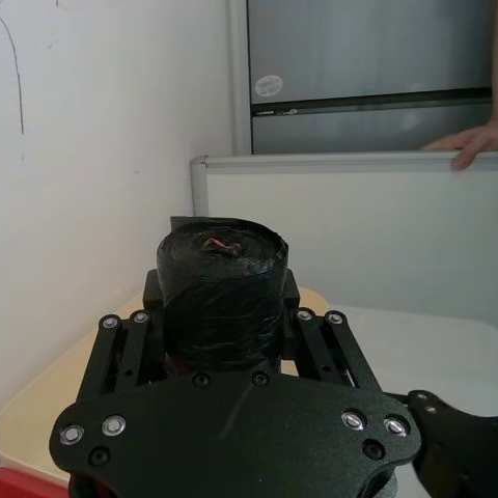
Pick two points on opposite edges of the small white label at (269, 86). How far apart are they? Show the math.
Actual size ≈ 7.2 cm
Opposite edges: (255, 86), (282, 86)
Size in the image = 282 - 255 = 27 px
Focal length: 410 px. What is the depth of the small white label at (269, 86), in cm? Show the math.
Depth = focal length * actual size / size in the image = 410 * 7.2 / 27 = 109.3 cm
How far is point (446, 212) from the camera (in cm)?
72.9
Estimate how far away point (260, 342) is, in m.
0.151
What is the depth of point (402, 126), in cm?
100.1
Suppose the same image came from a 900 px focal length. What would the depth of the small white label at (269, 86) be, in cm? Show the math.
Depth = focal length * actual size / size in the image = 900 * 7.2 / 27 = 240.0 cm
